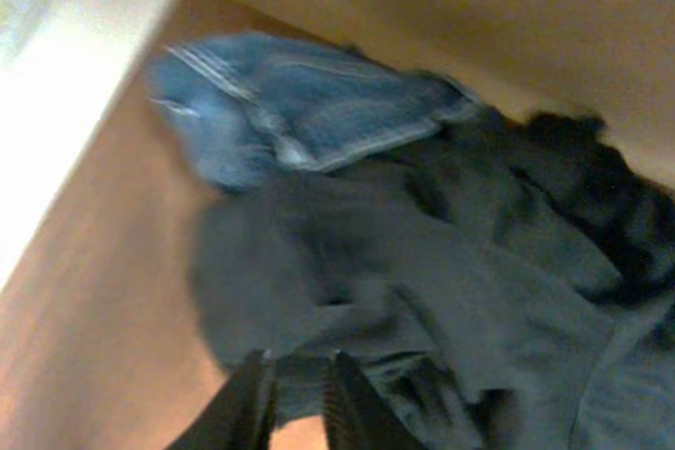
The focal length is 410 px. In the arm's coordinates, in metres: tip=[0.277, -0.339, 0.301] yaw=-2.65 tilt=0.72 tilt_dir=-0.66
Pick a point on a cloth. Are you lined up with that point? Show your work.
Cloth: at (279, 104)
Spot straight below the gripper: (375, 341)
Error right in the image ~ -0.064 m
Error up in the image ~ 0.156 m
Image right, in the arm's axes = (cos(yaw), sin(yaw)) = (cos(-2.65), sin(-2.65)) = (-0.882, -0.472)
Image up, in the arm's axes = (-sin(yaw), cos(yaw)) = (0.472, -0.882)
Move = error right * image right + error up * image up = -0.064 * (-0.882, -0.472) + 0.156 * (0.472, -0.882) = (0.130, -0.107) m
Goal = tip + move = (0.277, -0.339) + (0.130, -0.107) = (0.407, -0.446) m
Length of the move = sqrt(0.130**2 + (-0.107)**2) = 0.168 m
Lined up (within 0.02 m)? 0.168 >= 0.02, so no
